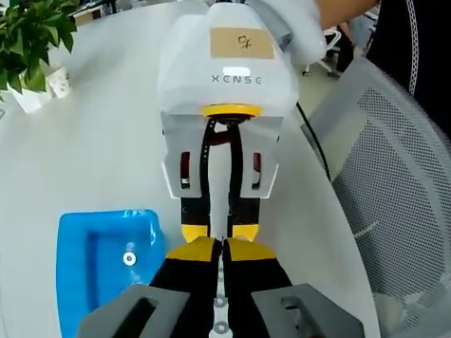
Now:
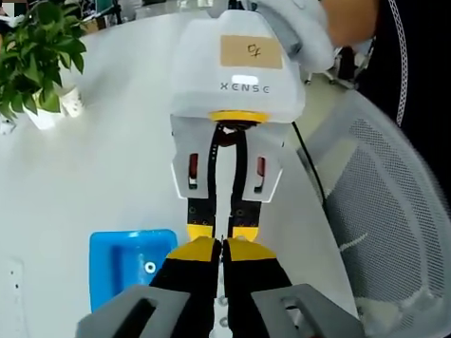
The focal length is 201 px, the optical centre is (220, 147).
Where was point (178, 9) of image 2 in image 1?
[173, 1]
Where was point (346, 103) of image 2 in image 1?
[351, 71]
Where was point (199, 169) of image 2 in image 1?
moved
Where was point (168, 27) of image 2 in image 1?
[162, 15]
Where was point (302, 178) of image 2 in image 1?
[306, 160]
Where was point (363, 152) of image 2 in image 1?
[374, 126]
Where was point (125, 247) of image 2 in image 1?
[101, 230]
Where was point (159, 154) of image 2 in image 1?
[146, 130]
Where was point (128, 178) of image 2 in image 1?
[111, 156]
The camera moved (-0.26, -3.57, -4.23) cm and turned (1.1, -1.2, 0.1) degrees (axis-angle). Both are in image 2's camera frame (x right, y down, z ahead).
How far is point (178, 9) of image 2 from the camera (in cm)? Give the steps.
In image 1: (173, 1)
Lens distortion: too large to triangulate
Depth ~ 351.3 cm
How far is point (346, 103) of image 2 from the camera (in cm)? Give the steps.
In image 1: (351, 71)
Lens distortion: too large to triangulate
Depth ~ 27.9 cm
